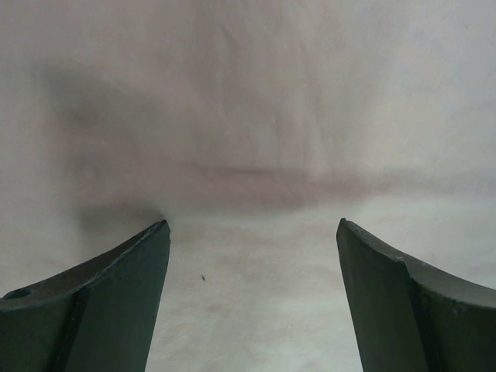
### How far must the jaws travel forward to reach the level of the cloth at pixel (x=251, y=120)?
3.8 centimetres

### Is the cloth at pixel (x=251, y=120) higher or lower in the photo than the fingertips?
higher

